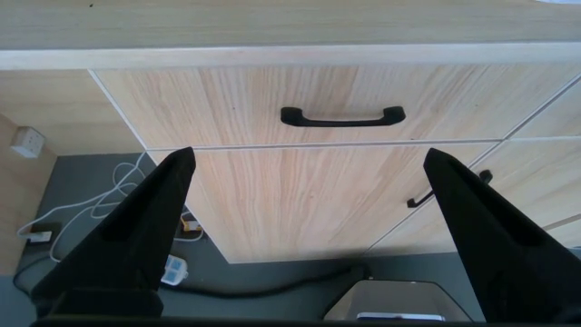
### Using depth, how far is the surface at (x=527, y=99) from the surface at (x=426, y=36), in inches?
6.0

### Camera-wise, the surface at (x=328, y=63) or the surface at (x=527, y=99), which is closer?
surface at (x=328, y=63)

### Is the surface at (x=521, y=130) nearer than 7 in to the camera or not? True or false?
False.

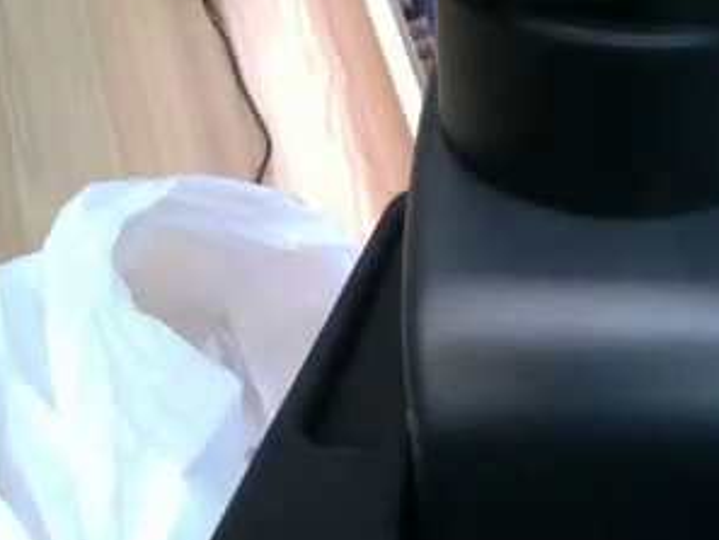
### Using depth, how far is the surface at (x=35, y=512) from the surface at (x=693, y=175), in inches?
10.5

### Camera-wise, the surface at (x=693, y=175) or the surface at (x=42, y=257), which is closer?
surface at (x=693, y=175)

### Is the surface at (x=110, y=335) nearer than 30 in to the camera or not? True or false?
True.

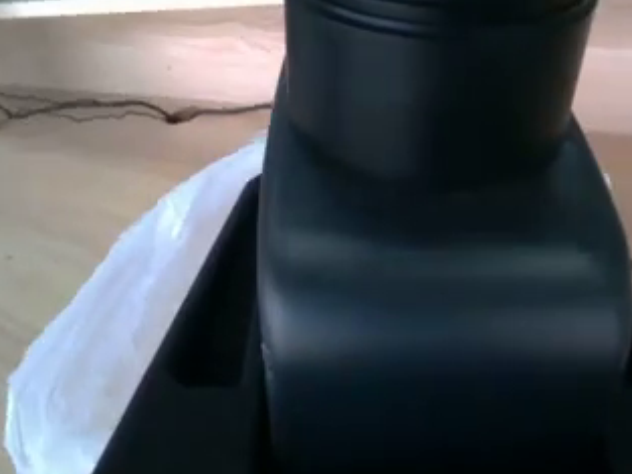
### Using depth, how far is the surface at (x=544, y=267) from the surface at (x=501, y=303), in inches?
0.2

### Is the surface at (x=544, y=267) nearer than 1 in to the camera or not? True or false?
False.

